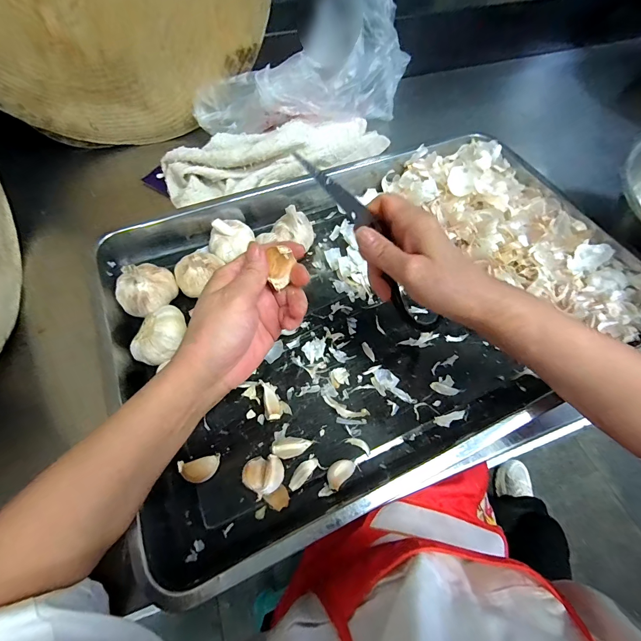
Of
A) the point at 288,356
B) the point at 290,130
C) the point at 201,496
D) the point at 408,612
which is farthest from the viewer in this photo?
the point at 290,130

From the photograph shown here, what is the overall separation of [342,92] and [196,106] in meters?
0.224

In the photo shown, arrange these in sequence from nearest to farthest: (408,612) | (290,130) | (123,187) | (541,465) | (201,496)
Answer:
(408,612)
(201,496)
(290,130)
(123,187)
(541,465)

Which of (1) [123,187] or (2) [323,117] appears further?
(1) [123,187]

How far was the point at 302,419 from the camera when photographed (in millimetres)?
347

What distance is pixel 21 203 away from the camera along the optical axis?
0.458m

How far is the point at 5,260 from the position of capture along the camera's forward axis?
1.313ft

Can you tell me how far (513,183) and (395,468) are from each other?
41.2 centimetres

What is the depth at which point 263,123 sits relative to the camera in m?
0.526

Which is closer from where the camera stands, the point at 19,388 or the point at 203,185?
the point at 19,388

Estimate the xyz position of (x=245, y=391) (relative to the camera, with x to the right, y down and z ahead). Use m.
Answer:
(-0.079, 0.075, 0.358)

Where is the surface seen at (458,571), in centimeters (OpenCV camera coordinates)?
(10.9, 20.0, 26.7)

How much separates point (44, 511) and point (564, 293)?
0.517 metres

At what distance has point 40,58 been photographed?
0.426 meters

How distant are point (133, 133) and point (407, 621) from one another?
0.670 metres

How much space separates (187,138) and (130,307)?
0.367 m

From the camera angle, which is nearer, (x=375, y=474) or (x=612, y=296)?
(x=375, y=474)

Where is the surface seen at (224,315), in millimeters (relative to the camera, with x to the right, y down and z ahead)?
(-67, -3, 236)

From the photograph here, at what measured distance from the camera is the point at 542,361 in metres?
0.251

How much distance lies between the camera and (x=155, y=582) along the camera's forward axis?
0.244m

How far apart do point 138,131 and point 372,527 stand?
66.6 centimetres

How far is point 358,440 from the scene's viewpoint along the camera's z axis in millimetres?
332

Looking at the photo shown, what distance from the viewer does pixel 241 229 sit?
419 millimetres
